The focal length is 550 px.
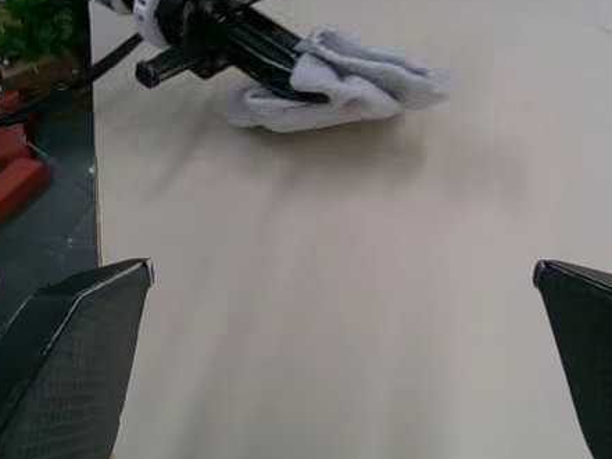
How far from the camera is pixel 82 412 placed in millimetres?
72

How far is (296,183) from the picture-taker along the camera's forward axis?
33.4 centimetres

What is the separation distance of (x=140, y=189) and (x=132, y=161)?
36 mm

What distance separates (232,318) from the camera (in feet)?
0.90

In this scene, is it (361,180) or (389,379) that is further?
(361,180)

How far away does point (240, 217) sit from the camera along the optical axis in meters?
0.33

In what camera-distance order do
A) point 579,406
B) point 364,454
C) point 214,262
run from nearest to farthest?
1. point 579,406
2. point 364,454
3. point 214,262

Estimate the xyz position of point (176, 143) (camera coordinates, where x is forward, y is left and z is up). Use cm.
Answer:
(39.5, 9.4, 6.3)

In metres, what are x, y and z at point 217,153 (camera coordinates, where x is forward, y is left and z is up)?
(0.376, 0.061, 0.053)

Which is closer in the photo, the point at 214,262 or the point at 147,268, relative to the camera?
the point at 147,268

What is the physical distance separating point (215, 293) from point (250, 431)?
81 millimetres

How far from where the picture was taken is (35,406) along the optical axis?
60 mm

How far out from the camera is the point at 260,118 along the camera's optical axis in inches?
13.35

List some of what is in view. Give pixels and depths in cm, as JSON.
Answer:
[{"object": "socks", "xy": [351, 85], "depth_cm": 30.2}]

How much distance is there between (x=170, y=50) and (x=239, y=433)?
0.709 feet

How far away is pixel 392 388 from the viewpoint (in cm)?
22.7

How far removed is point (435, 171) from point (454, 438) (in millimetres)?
156

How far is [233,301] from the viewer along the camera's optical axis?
281 millimetres
